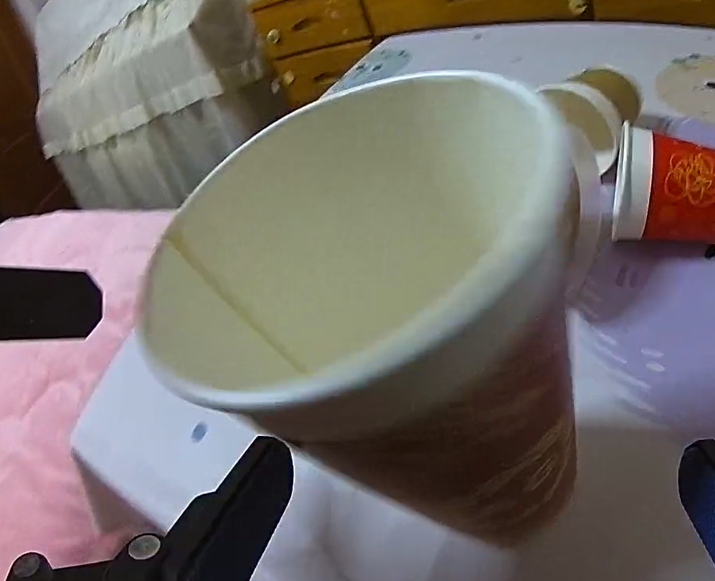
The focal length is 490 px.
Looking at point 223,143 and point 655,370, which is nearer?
point 655,370

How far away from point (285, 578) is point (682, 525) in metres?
0.197

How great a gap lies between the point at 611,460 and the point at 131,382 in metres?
0.351

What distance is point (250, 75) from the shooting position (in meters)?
1.456

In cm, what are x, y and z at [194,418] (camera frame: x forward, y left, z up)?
(31.4, 11.5, -8.4)

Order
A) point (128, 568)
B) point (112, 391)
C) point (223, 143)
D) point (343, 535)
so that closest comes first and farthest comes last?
point (128, 568) < point (343, 535) < point (112, 391) < point (223, 143)

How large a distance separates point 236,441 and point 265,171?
19.7 centimetres

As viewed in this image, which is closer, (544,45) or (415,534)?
(415,534)

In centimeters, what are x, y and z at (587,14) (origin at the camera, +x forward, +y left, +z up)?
(85.1, -45.6, 61.3)

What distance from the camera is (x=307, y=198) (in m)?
0.151

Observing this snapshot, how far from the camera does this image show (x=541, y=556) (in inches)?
7.15

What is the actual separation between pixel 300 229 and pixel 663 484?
189 millimetres

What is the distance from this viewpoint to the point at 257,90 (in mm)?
1486

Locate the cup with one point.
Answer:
(355,244)

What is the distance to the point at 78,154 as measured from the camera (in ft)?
6.591

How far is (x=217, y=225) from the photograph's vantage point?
0.142m

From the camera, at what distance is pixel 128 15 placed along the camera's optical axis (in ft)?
4.677

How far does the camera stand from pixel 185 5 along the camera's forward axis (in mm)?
1249
